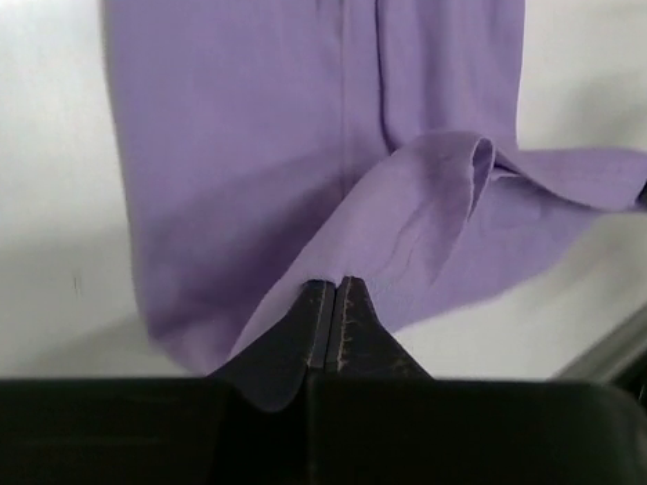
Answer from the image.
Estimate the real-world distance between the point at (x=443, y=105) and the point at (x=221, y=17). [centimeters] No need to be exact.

12 cm

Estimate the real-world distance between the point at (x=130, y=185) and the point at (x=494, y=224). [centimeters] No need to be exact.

17 cm

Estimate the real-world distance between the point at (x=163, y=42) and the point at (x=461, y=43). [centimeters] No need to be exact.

15 cm

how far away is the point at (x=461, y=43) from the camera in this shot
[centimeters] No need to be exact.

28 cm

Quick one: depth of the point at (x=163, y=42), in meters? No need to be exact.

0.21 m

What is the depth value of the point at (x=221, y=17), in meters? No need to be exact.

0.22 m

